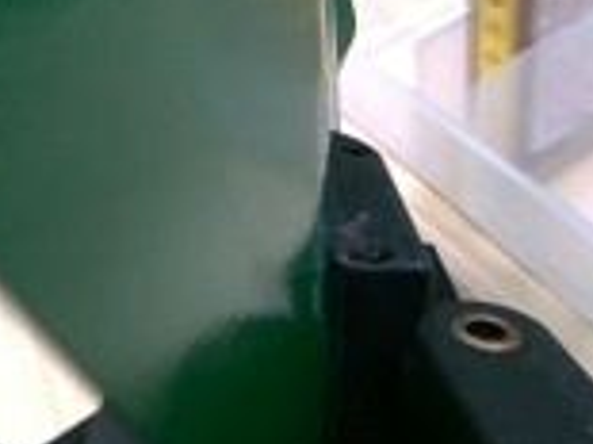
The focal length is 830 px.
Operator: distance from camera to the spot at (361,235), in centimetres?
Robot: About 8.2cm
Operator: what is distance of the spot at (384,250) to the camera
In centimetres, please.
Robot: About 8.0cm
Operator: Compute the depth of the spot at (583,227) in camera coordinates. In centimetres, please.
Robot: About 22.9cm
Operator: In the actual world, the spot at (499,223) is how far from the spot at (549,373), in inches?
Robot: About 8.2in
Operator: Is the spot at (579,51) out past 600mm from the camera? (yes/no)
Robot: No
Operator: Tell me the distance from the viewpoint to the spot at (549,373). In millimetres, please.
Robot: About 71mm
